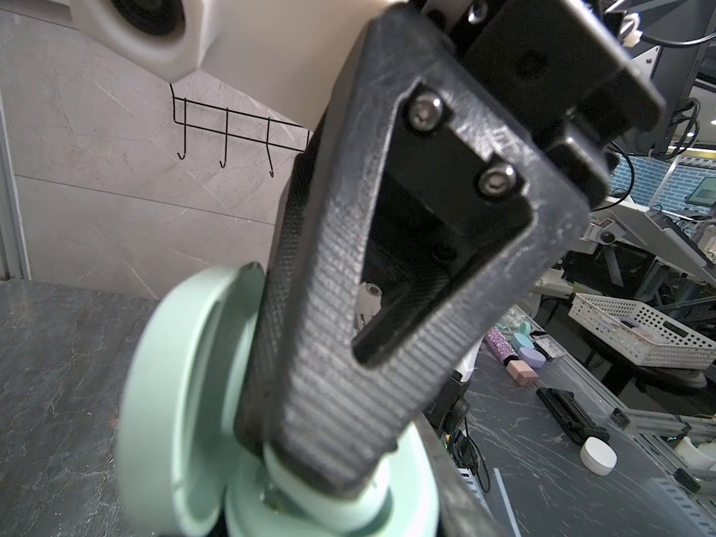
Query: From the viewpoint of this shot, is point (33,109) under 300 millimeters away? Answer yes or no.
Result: no
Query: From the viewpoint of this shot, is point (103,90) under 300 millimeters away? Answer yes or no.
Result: no
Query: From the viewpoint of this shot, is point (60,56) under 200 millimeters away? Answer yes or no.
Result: no
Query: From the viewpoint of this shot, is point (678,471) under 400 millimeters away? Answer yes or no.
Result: no
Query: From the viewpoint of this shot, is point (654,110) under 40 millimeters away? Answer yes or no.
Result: no
